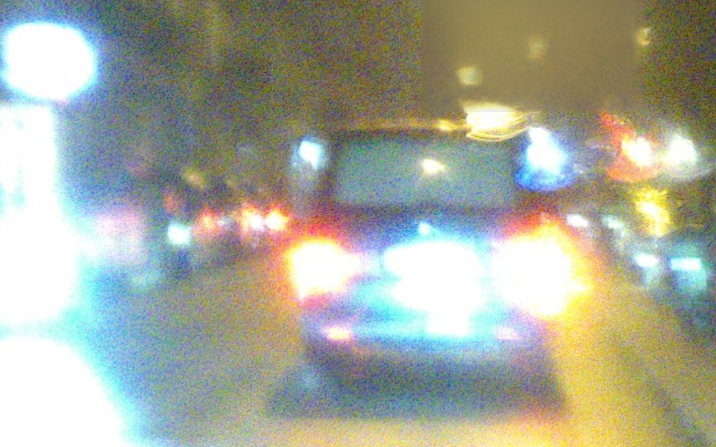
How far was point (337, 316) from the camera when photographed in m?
19.2

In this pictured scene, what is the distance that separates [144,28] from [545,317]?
37.6 metres

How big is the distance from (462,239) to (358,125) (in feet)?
3.67

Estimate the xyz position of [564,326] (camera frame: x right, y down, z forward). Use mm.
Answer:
(1490, 735, 18972)

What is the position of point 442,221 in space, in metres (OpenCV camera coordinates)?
(0.61, -0.02, 18.97)

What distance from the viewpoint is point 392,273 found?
18.9 meters

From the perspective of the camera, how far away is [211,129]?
54935 mm

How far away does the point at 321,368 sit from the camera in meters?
19.0

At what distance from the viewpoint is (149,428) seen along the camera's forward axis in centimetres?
1668

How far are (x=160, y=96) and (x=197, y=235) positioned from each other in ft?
72.0

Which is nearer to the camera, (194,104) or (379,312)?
(379,312)

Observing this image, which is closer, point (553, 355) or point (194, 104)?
point (553, 355)

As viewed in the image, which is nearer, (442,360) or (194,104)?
(442,360)

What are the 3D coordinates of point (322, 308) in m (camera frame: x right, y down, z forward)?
(-0.26, 0.61, 19.09)

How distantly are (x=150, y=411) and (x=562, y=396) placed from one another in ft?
9.83

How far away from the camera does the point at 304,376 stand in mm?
18896

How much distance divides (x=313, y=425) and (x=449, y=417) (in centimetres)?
224

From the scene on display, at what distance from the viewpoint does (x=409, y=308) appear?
1897 cm

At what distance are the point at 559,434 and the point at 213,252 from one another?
79.6ft

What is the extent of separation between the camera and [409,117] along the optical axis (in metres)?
19.0

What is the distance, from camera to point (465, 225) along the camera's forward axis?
1894 centimetres
